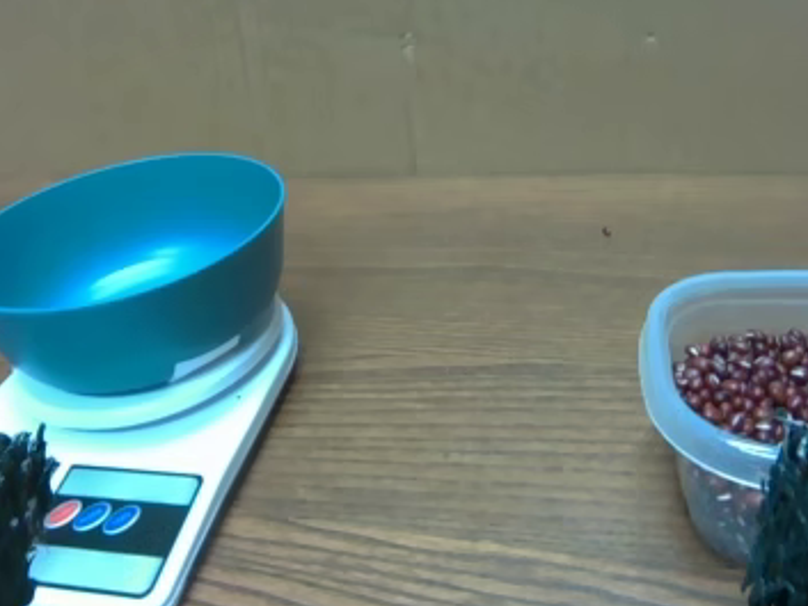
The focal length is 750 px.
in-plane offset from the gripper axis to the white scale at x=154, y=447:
left 4.7 inches, down 6.8 inches
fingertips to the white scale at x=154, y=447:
11.2 inches
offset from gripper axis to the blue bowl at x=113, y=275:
left 7.0 inches, down 6.0 inches
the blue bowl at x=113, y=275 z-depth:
17.4 inches
